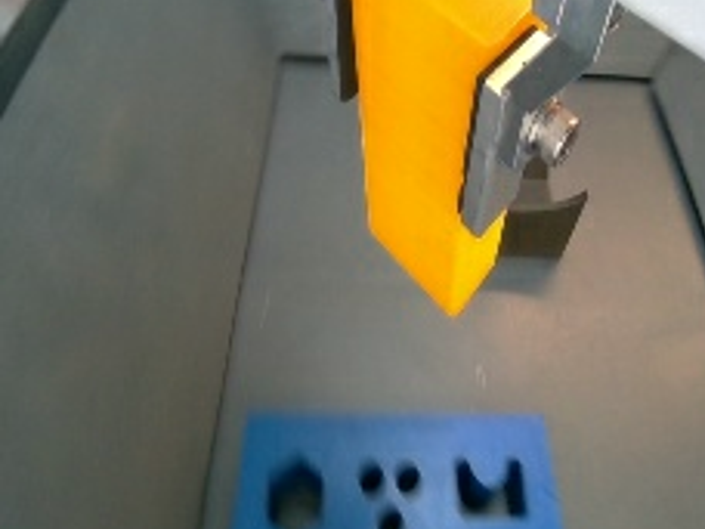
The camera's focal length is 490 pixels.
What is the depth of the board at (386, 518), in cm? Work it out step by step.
Actual size ≈ 23.0 cm
Endpoints: (233, 518), (561, 518)
Apparent size = 561 - 233 = 328 px
Distance = focal length × actual size / apparent size = 490 × 23.0 / 328 = 34.4 cm
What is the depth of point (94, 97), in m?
0.397
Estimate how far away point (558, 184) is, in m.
0.558
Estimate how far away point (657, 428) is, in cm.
42.9
